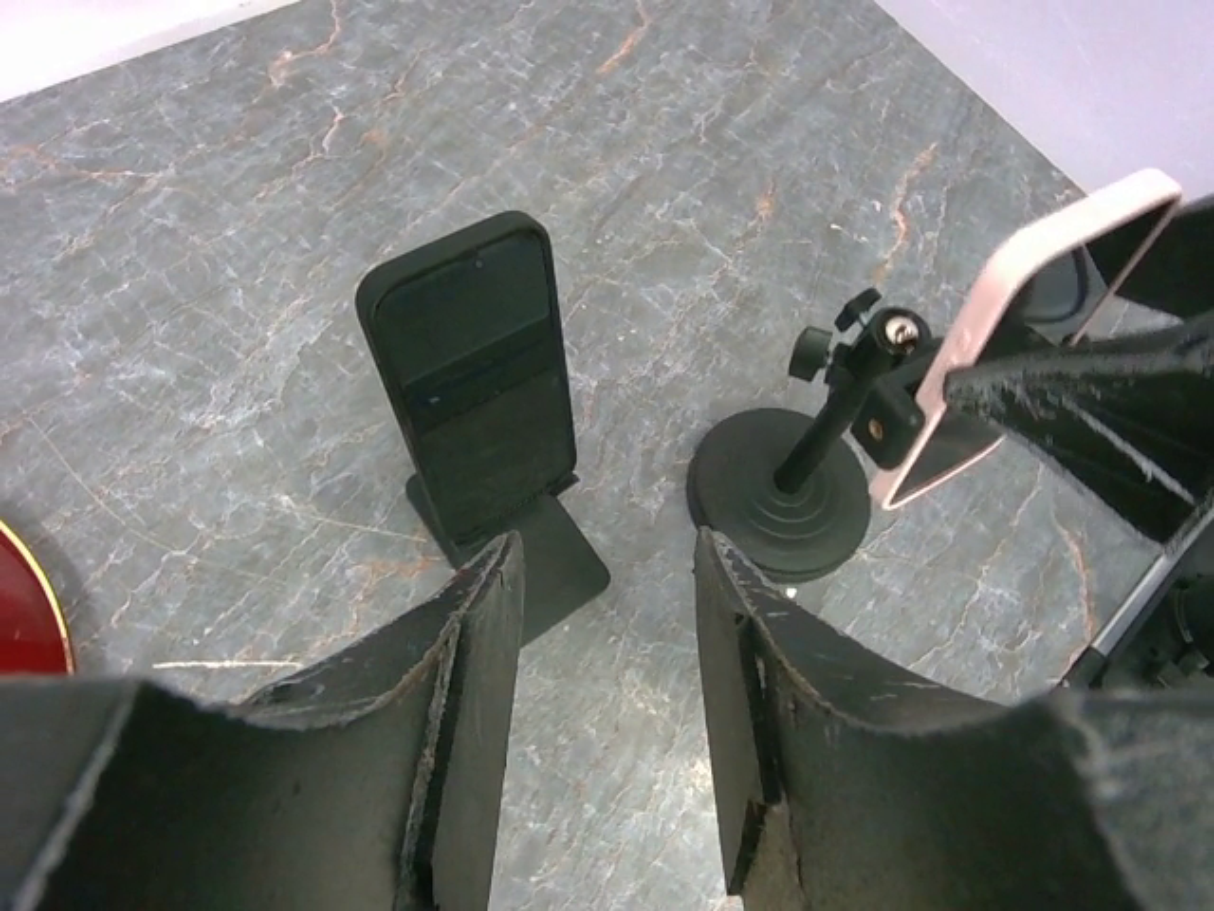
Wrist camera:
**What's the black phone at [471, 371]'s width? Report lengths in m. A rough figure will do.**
Approximately 0.07 metres.

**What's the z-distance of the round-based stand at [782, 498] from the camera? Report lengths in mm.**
Roughly 444 millimetres.

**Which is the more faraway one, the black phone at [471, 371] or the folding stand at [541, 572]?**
The farther one is the folding stand.

